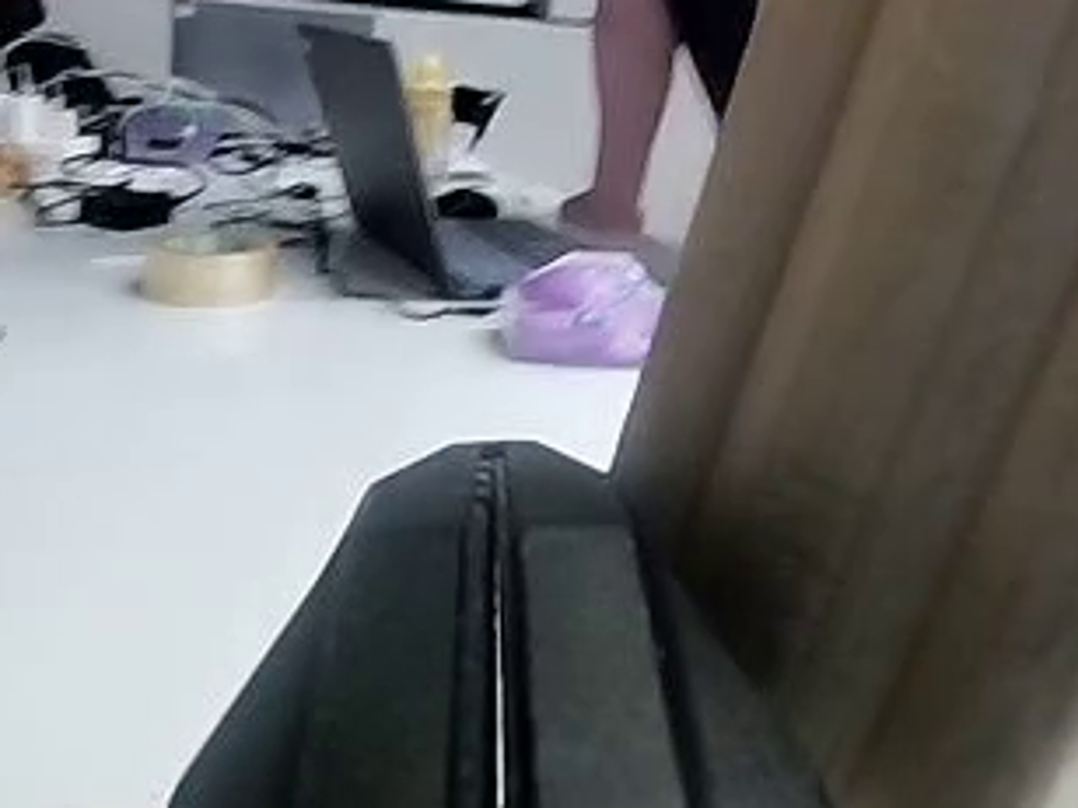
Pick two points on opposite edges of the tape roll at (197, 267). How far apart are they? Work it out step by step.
Actual span ≈ 10.9 cm
Edge pixels: (145, 269), (274, 269)
Apparent span = 274 - 145 = 129 px
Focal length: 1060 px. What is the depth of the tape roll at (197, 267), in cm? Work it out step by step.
Depth = focal length × actual span / apparent span = 1060 × 10.9 / 129 = 89.6 cm
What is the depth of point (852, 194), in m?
0.09
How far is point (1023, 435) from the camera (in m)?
0.07
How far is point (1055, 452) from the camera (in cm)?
7.0
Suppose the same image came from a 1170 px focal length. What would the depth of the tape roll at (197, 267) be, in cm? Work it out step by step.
Depth = focal length × actual span / apparent span = 1170 × 10.9 / 129 = 98.9 cm
